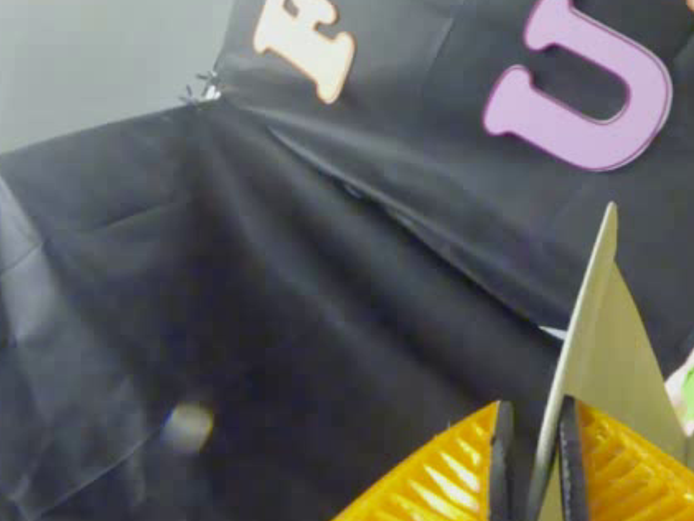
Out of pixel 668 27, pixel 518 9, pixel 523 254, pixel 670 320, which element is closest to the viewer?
pixel 668 27

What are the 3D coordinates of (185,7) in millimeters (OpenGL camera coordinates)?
(-545, 800, -1401)

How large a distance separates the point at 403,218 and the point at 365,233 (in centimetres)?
11.9

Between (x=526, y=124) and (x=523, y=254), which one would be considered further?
(x=523, y=254)

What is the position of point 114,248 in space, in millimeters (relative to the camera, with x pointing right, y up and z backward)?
(-463, 12, -991)

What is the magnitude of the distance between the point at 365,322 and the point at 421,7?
72.2cm

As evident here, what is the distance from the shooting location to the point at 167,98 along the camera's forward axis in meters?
1.57

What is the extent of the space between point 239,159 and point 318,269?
1.322 feet

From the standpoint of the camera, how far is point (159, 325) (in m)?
0.91

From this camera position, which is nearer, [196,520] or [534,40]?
[196,520]

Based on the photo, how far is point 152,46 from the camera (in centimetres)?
145.1

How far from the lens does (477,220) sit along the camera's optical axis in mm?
1156

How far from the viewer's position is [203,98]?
154.7 cm

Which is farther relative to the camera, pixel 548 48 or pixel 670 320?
pixel 670 320

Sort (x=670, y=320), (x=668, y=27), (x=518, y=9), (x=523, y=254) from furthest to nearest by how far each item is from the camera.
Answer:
1. (x=523, y=254)
2. (x=670, y=320)
3. (x=518, y=9)
4. (x=668, y=27)

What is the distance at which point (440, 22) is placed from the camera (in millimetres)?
966

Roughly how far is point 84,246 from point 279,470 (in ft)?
1.88

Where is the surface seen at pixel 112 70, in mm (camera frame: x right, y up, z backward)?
(-760, 594, -1442)

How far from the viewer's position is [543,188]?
101.1 centimetres

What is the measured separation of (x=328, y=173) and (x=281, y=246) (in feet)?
0.98

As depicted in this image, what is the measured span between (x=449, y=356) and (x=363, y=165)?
0.55m

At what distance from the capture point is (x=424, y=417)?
2.995 ft

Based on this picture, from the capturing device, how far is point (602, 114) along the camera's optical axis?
0.85m
